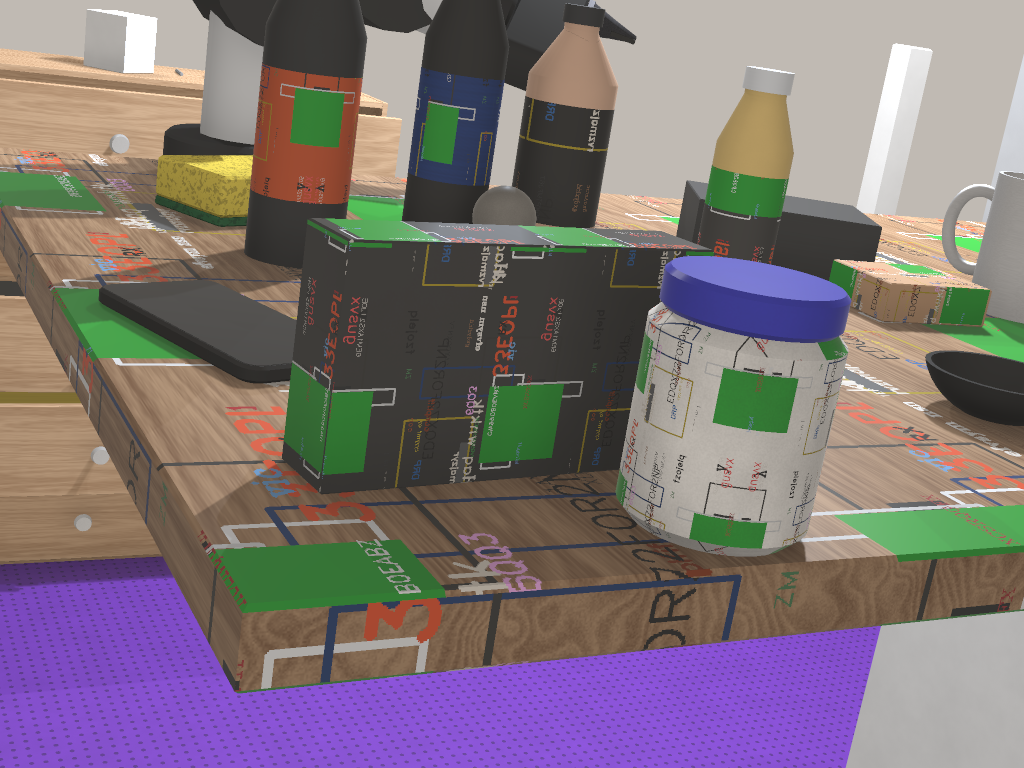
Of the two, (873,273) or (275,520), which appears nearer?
(275,520)

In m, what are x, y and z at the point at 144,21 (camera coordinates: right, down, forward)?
(-0.557, -0.549, 2.084)

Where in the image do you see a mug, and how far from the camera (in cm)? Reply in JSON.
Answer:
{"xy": [996, 244], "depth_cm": 101.3}

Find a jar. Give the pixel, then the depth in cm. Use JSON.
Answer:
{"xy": [733, 405], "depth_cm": 47.3}

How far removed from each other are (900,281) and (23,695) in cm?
138.4

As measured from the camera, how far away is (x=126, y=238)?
0.836 metres

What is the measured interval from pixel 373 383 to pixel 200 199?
1.550 feet

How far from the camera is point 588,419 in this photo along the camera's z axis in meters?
0.548

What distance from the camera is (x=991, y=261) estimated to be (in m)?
1.017

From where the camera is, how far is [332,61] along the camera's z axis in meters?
0.796

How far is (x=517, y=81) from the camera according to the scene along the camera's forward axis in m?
1.168

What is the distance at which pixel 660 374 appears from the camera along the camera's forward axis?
488mm

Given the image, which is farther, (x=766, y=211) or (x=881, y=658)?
(x=881, y=658)

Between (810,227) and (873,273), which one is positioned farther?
(810,227)

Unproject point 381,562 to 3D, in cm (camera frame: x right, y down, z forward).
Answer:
(-4.2, 5.8, 44.6)

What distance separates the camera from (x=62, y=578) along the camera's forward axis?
86.08 inches

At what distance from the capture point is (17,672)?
6.239ft

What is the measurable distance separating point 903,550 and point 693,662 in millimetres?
1759

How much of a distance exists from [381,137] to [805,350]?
173.0cm
